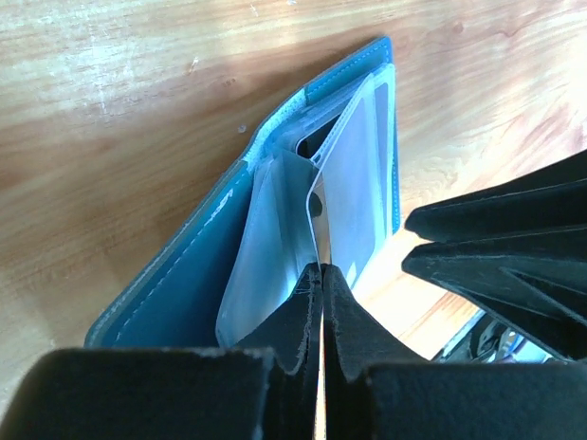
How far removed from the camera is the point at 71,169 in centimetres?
11.4

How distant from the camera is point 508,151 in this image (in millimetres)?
294

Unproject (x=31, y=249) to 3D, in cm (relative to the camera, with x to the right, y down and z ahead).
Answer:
(-7.0, 0.8, 11.5)

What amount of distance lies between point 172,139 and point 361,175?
0.075m

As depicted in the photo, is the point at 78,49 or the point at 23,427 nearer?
the point at 23,427

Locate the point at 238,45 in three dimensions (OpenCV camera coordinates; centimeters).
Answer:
(-1.7, -5.5, 13.1)

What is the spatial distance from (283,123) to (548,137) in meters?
0.300

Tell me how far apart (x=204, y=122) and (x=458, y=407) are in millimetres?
120

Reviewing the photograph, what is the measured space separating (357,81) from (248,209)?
0.225ft

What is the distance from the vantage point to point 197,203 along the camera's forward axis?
142 millimetres

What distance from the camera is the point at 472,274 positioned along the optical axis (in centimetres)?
15.1

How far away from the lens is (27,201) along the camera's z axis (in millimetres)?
110

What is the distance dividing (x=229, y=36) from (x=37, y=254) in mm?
83

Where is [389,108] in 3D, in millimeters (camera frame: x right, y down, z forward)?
(40, -46, 168)

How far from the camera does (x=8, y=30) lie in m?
0.096

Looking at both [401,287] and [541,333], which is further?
[401,287]

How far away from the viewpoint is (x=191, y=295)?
122 millimetres

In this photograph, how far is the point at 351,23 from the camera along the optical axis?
156mm

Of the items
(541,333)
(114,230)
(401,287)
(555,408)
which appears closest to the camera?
(555,408)

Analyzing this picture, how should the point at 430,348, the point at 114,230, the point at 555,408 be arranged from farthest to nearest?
the point at 430,348
the point at 114,230
the point at 555,408

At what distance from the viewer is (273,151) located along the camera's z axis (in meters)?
0.133

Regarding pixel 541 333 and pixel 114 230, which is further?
pixel 541 333

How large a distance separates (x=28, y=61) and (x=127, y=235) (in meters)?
0.053
